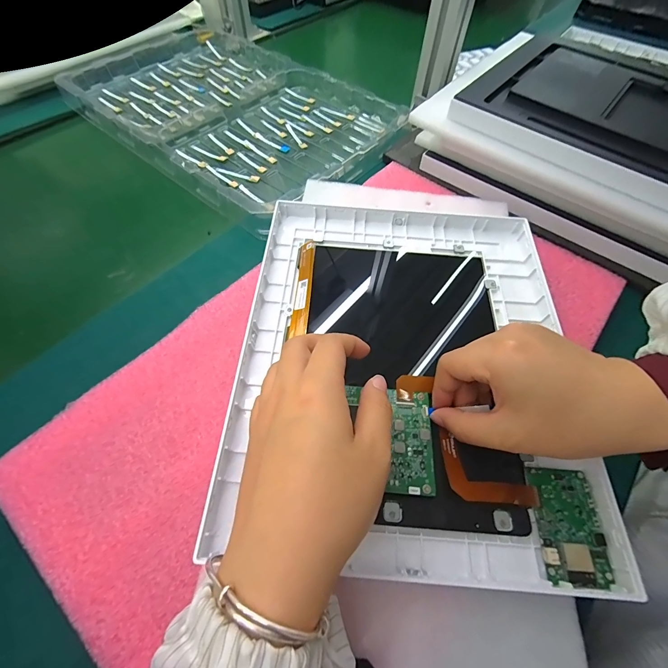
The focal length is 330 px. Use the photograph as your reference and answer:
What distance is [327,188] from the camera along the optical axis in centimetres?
36.5

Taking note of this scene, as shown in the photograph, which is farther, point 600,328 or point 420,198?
point 420,198

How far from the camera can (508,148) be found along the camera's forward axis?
0.351 metres

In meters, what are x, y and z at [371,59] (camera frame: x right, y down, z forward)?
(0.099, -0.732, 0.867)

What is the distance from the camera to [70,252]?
0.670m

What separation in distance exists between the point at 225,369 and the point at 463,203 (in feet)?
1.002

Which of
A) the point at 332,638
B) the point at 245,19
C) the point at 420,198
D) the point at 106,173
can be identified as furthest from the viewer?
the point at 106,173

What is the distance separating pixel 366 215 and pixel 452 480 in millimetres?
253

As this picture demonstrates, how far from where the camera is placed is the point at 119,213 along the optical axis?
0.754m

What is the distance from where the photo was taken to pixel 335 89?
51.5 cm

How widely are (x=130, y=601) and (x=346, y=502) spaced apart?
168 mm

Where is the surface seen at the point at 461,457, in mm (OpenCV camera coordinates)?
(87, 84, 222)

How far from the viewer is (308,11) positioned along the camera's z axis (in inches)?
28.09

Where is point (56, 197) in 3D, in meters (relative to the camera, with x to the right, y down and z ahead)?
(-0.542, -0.267, 0.636)

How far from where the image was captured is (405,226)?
0.336 meters

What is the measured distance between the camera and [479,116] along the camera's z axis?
34.9cm

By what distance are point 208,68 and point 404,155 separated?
409 mm

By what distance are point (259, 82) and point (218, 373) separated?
52.6 centimetres

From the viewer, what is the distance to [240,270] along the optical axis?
0.342m

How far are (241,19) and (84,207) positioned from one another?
48.4 centimetres

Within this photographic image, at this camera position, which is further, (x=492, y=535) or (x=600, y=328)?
(x=600, y=328)

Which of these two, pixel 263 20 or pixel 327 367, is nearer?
pixel 327 367

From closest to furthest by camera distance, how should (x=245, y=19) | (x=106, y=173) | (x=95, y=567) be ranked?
(x=95, y=567) → (x=245, y=19) → (x=106, y=173)
